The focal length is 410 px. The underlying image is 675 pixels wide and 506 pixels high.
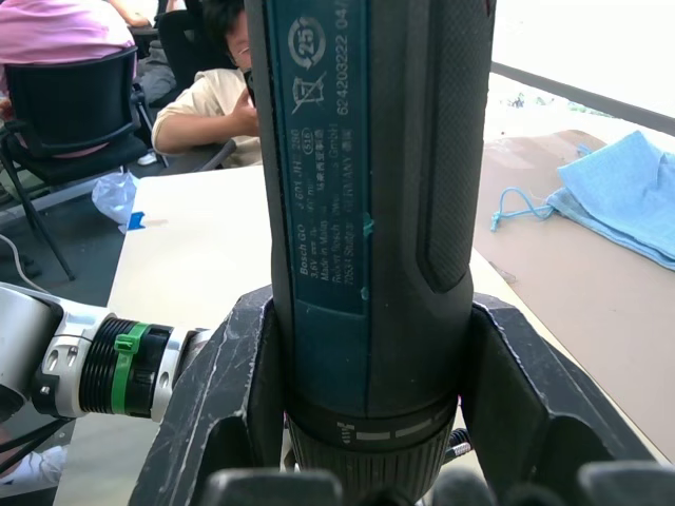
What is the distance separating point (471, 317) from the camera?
79 mm

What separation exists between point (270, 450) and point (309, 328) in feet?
0.06

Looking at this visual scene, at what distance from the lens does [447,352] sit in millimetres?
72

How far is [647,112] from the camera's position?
0.71m

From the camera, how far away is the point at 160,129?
955 mm

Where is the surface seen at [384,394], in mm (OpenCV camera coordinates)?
(7, 25, 71)

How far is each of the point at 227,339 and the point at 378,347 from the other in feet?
0.08

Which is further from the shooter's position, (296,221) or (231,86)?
(231,86)

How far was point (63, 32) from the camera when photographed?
1.11 m

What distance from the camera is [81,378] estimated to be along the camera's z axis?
220 mm

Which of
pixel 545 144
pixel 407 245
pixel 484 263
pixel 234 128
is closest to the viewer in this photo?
pixel 407 245

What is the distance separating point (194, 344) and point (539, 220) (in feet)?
1.40

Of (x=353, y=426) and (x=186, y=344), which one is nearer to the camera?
(x=353, y=426)

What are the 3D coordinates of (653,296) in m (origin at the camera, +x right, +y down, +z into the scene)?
(0.296, 0.046, 0.393)

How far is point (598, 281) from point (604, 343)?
3.44 inches

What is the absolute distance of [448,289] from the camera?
0.07 metres

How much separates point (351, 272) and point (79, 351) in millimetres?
219

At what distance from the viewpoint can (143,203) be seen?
0.55m

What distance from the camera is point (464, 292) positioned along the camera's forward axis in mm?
70

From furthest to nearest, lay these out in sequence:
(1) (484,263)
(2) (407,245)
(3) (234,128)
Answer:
(3) (234,128) → (1) (484,263) → (2) (407,245)

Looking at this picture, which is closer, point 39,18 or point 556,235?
point 556,235

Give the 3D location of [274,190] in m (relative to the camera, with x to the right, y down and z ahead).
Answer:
(-0.010, -0.009, 0.063)
